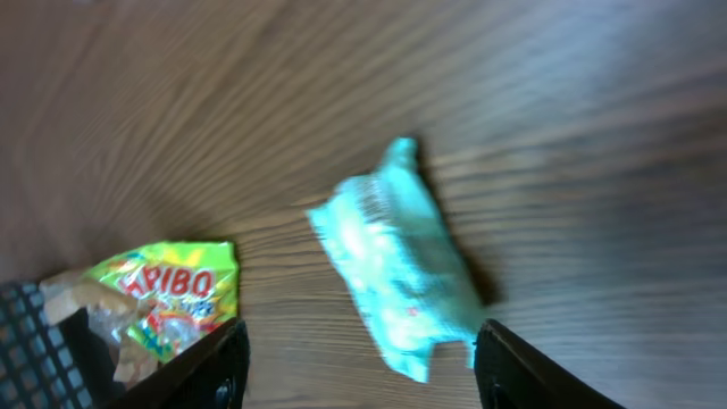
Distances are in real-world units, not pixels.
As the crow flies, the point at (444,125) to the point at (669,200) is 96 millimeters.
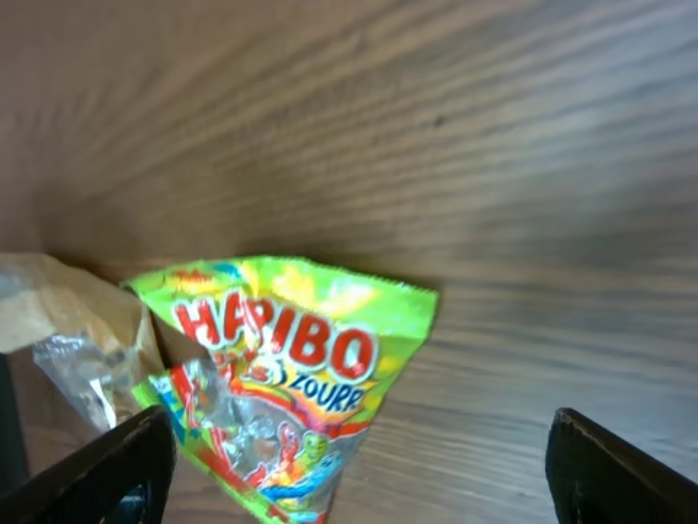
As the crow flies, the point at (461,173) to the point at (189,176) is 170 millimeters.
